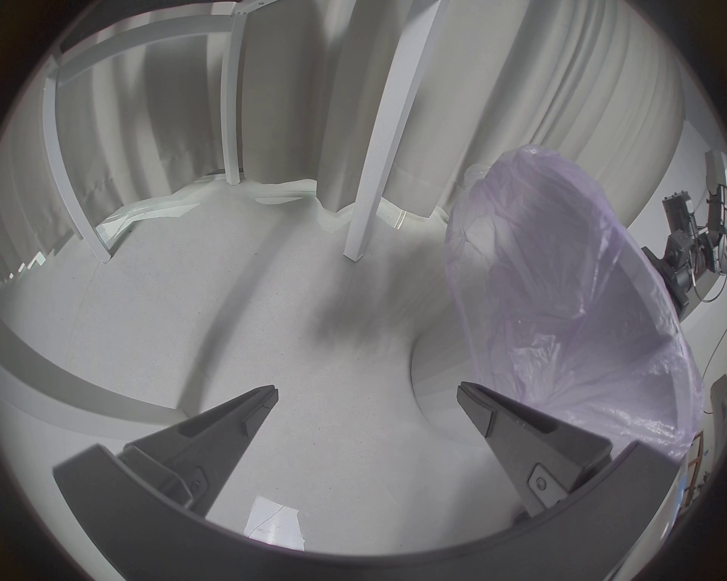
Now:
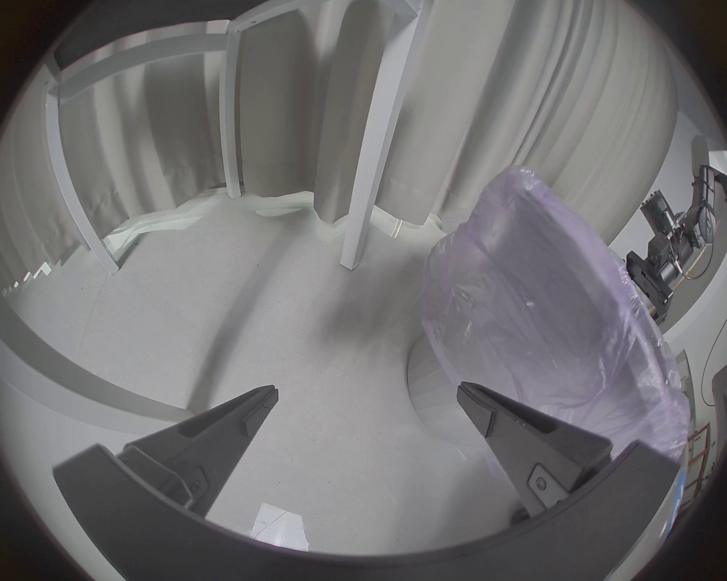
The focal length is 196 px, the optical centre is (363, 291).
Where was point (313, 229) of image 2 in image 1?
[315, 217]
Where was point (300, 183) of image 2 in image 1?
[302, 170]
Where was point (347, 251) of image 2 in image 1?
[352, 241]
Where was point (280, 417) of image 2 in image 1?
[278, 417]
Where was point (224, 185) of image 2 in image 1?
[222, 171]
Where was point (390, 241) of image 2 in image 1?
[395, 233]
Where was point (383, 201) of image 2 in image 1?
[388, 191]
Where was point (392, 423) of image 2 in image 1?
[395, 423]
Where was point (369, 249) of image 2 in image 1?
[372, 240]
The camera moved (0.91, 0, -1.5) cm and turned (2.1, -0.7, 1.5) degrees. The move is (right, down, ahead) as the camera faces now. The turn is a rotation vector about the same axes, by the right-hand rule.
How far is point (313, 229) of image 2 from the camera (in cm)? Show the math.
Same point in image 1: (315, 217)
Lens distortion: small
Corrected for the turn = (315, 217) rotated by (-2.1, 0.7, -1.5) degrees = (316, 227)
Parallax in x = 316 - 313 = 3 px, too small to triangulate
Depth ≈ 39.7 cm
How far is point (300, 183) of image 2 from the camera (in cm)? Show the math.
Same point in image 1: (302, 170)
Lens distortion: too large to triangulate
Depth ≈ 41.1 cm
